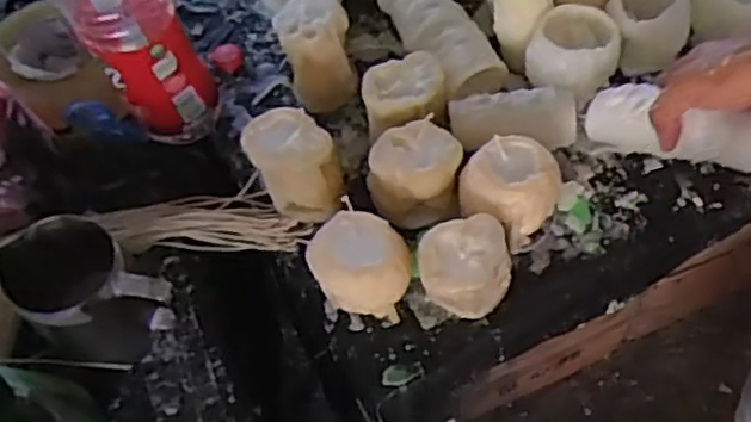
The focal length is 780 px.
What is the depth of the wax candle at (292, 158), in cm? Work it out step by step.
Edge pixels: (267, 111), (328, 219)
Actual size ≈ 10.7 cm
Apparent size = √((328 − 267)² + (219 − 111)²) = 124 px
Depth = focal length × actual size ÷ apparent size = 780 × 10.7 ÷ 124 = 67.3 cm
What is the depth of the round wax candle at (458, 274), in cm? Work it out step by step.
Edge pixels: (472, 215), (472, 321)
Actual size ≈ 8.5 cm
Apparent size = 321 − 215 = 106 px
Depth = focal length × actual size ÷ apparent size = 780 × 8.5 ÷ 106 = 62.5 cm
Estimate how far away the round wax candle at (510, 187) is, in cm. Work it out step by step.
Edge pixels: (522, 136), (466, 217)
Actual size ≈ 8.3 cm
Apparent size = √((522 − 466)² + (217 − 136)²) = 98 px
Depth = focal length × actual size ÷ apparent size = 780 × 8.3 ÷ 98 = 66.1 cm
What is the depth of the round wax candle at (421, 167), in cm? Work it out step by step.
Edge pixels: (415, 121), (414, 230)
Actual size ≈ 9.3 cm
Apparent size = √((415 − 414)² + (230 − 121)²) = 109 px
Depth = focal length × actual size ÷ apparent size = 780 × 9.3 ÷ 109 = 66.6 cm
